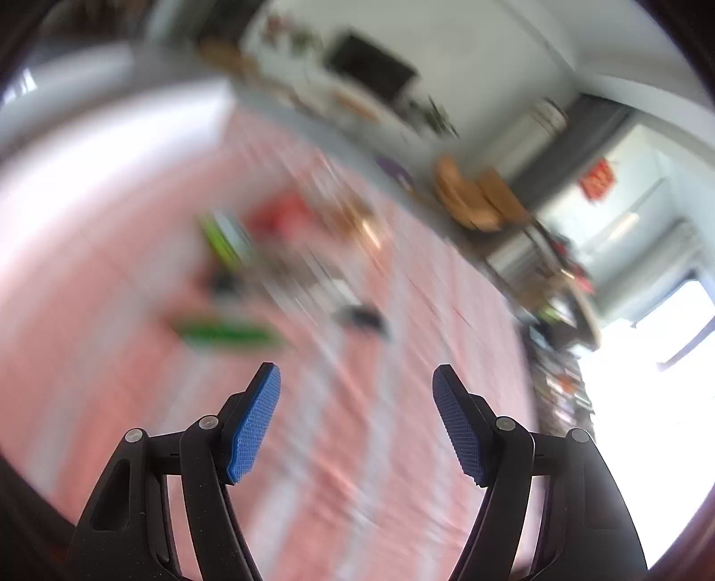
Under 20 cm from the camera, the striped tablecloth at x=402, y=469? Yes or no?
no

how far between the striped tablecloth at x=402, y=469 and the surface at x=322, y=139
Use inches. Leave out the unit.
87.8

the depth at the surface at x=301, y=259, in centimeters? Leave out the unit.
34.7

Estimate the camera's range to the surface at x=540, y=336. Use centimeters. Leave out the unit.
85.9

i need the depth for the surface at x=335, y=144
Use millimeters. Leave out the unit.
2018

